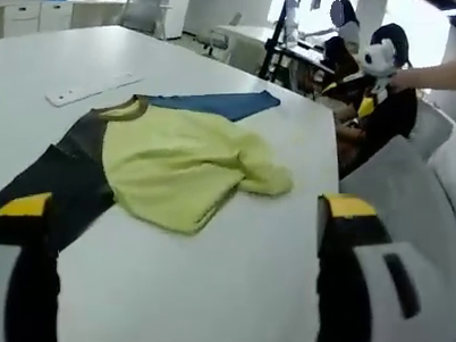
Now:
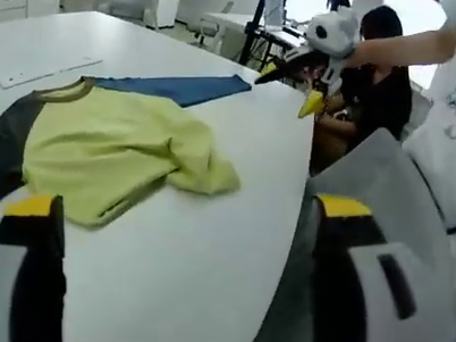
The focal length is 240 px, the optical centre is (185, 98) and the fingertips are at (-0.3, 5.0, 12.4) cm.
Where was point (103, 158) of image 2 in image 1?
[184, 172]
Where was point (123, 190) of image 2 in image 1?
[211, 198]
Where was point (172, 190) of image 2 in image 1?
[243, 195]
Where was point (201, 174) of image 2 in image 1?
[267, 179]
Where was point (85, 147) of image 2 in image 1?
[165, 162]
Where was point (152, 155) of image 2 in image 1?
[225, 166]
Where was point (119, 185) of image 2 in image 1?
[207, 195]
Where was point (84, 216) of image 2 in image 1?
[181, 224]
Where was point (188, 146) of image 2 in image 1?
[251, 156]
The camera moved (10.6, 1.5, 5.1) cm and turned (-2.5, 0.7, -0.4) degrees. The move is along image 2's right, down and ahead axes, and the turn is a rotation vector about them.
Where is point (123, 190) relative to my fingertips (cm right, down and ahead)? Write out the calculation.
Same point in image 1: (211, 198)
Lens distortion: too large to triangulate
Estimated depth ≈ 27.3 cm
Right of the camera ≈ -7.7 cm
Down from the camera ≈ 11.3 cm
From the fingertips = (right, down, depth) - fingertips = (-7.7, 11.3, 27.3) - (-0.3, 5.0, 12.4) = (-7.4, 6.3, 14.9) cm
Between the fingers? no
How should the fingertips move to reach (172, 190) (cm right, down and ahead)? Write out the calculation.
Same point in image 1: (243, 195)
Lens distortion: too large to triangulate
Estimated depth ≈ 30.8 cm
Right of the camera ≈ -1.8 cm
Down from the camera ≈ 12.5 cm
From the fingertips = (right, down, depth) - fingertips = (-1.8, 12.5, 30.8) - (-0.3, 5.0, 12.4) = (-1.5, 7.5, 18.4) cm
Between the fingers? no
